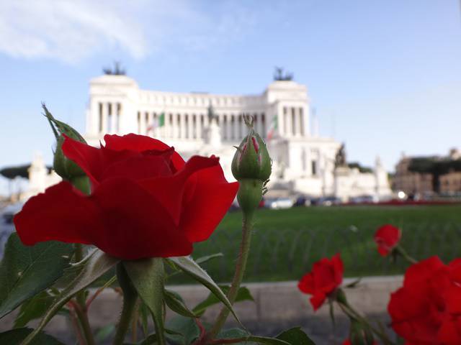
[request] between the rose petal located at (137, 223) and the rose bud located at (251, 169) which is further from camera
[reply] rose bud
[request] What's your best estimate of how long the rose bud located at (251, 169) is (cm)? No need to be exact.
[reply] 4
